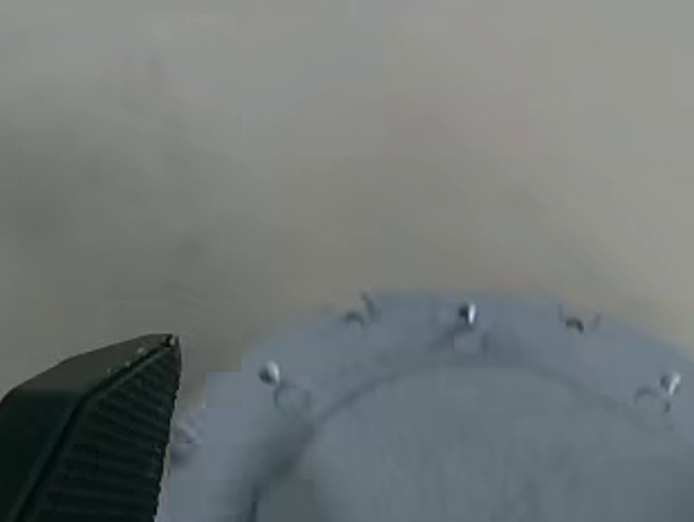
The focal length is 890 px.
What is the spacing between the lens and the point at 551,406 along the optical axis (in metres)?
0.121

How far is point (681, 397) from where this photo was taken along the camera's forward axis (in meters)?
0.123

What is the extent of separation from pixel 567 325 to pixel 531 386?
1.4 cm

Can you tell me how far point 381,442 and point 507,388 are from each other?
2.0 centimetres

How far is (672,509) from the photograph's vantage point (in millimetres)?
111

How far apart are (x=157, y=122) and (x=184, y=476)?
0.374 feet

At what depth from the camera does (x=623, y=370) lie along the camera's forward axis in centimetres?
12.6

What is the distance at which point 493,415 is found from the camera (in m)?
0.121

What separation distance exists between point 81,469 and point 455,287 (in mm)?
115

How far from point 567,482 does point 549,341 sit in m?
0.024

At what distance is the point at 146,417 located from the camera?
0.089m

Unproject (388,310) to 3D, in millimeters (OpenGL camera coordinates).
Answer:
(6, -8, -136)

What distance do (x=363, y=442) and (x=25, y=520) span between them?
62mm

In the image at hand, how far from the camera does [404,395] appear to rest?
0.405 feet

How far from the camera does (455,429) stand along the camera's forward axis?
0.120 meters

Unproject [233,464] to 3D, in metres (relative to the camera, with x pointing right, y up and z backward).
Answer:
(-0.015, -0.027, -0.119)

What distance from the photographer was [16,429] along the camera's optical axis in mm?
71

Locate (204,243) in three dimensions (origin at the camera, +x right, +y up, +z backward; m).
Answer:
(-0.030, 0.004, -0.187)
